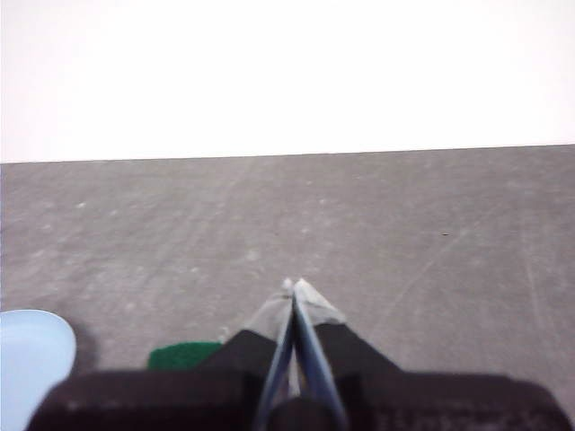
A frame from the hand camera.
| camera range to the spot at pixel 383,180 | 68 cm |
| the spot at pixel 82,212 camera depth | 69 cm |
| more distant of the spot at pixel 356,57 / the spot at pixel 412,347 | the spot at pixel 356,57 |
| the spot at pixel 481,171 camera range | 67 cm |
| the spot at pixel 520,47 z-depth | 67 cm |
